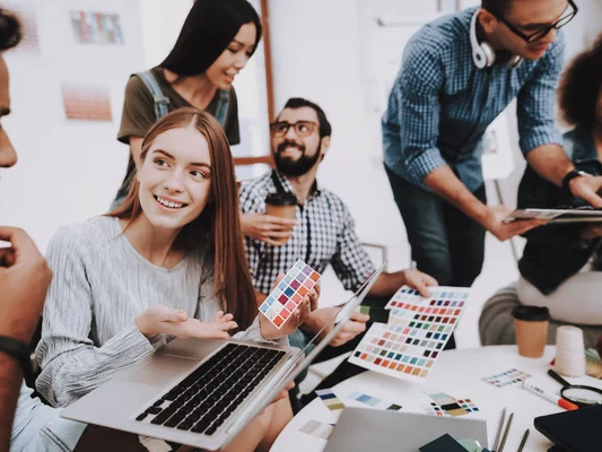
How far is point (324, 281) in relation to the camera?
5.21 feet

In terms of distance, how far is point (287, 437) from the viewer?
84 centimetres

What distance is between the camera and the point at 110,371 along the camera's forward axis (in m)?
0.85

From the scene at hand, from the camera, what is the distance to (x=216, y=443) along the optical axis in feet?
2.02

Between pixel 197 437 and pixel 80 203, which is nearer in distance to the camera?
pixel 197 437

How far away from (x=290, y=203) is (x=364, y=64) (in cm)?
63

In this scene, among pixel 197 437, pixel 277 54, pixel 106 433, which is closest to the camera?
pixel 197 437

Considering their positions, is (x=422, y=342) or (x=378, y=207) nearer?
(x=422, y=342)

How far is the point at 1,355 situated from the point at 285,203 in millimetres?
798

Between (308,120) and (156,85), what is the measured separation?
543mm

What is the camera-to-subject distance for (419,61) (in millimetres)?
1490

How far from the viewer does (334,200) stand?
160 cm

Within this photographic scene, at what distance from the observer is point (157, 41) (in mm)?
1064

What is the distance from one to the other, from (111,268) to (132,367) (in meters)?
0.21

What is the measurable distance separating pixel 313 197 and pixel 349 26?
0.59 metres

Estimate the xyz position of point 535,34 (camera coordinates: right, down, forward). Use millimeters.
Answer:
(703, -573, 1411)

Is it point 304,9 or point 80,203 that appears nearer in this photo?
point 80,203

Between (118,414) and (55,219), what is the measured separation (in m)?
0.42

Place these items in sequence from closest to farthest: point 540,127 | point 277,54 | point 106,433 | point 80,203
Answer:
point 106,433, point 80,203, point 277,54, point 540,127

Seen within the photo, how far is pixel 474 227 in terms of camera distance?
1.67 metres

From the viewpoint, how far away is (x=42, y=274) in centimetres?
66

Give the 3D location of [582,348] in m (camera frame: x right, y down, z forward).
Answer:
(0.63, 0.27, 1.05)

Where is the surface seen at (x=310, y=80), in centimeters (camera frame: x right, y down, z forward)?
(3, -47, 150)
